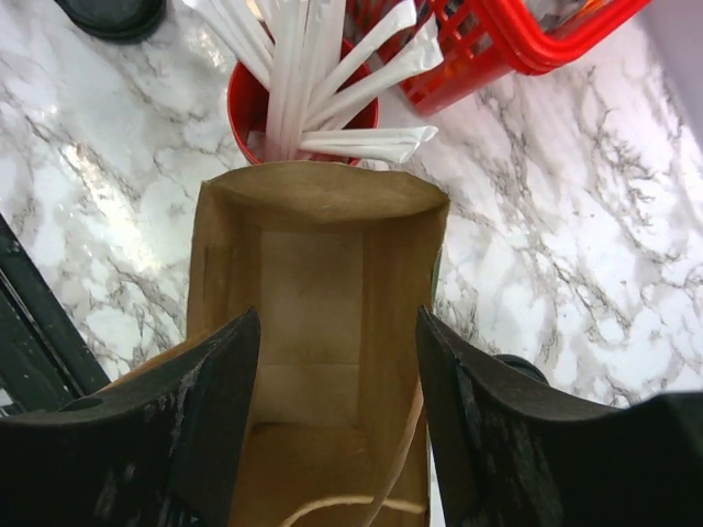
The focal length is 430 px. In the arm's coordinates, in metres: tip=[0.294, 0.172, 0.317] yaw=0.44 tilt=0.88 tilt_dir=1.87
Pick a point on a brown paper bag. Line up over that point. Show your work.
Brown paper bag: at (325, 246)
Going straight down, the gripper lands at: (302, 284)
Gap right in the picture ≈ 0.024 m
Gap up in the picture ≈ 0.039 m
Picture right, in the arm's axes = (cos(yaw), sin(yaw)) = (cos(0.44), sin(0.44)) = (0.905, 0.426)
Picture up, in the arm's axes = (-sin(yaw), cos(yaw)) = (-0.426, 0.905)
Move = gap right × picture right + gap up × picture up = 0.024 × (0.905, 0.426) + 0.039 × (-0.426, 0.905) = (0.005, 0.046) m
Target = tip + move = (0.294, 0.172) + (0.005, 0.046) = (0.299, 0.218) m
Distance to move = √(0.005² + 0.046²) = 0.046 m
Lined up to begin with (within 0.02 m)? 0.046 ≥ 0.02, so no
